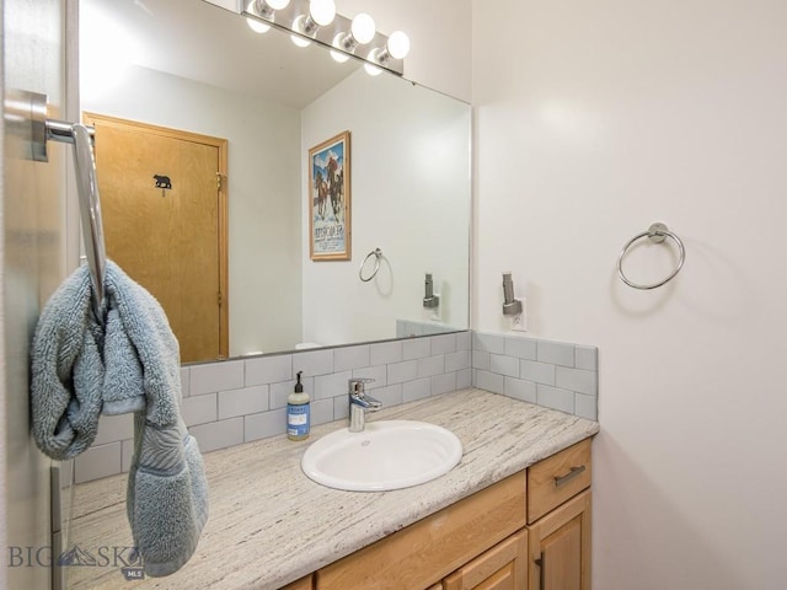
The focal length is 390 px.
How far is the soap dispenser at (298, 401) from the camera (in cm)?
109.0
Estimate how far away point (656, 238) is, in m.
1.099
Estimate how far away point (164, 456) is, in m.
0.368
